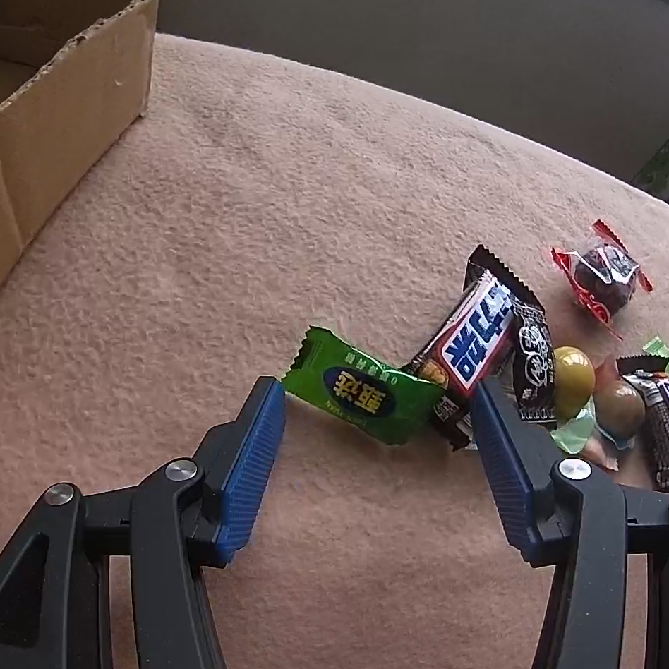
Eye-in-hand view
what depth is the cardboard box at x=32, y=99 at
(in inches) 3.3 in.
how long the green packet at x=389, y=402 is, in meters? 0.046 m.
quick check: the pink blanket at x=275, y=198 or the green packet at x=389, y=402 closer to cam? The green packet.
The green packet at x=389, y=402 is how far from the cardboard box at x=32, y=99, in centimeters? 13.9 cm.
